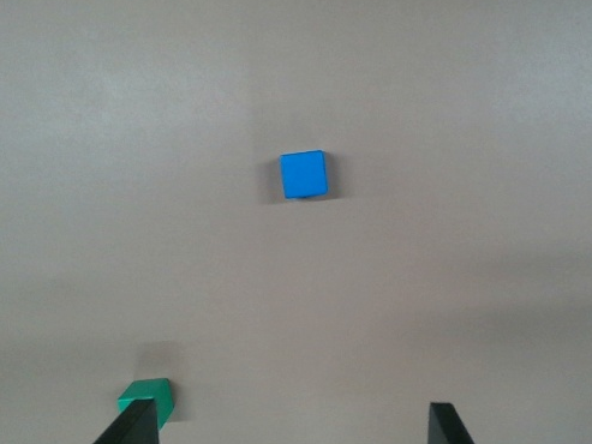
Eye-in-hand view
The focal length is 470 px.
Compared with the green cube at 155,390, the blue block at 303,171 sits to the right in the photo.
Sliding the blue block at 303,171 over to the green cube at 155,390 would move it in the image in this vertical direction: down.
